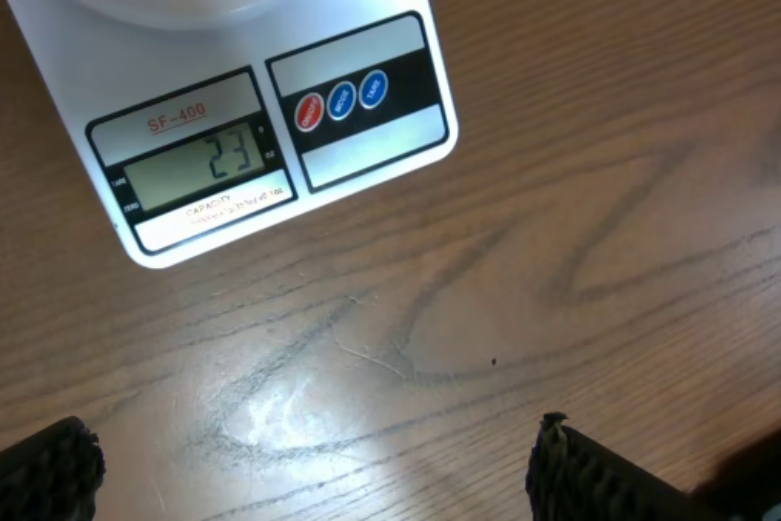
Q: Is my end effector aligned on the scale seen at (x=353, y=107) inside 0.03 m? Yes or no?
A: no
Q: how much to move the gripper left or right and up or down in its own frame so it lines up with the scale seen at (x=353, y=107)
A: right by 14 mm and up by 45 mm
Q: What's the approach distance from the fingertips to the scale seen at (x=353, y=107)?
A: about 146 mm
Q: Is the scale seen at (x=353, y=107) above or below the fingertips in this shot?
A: above
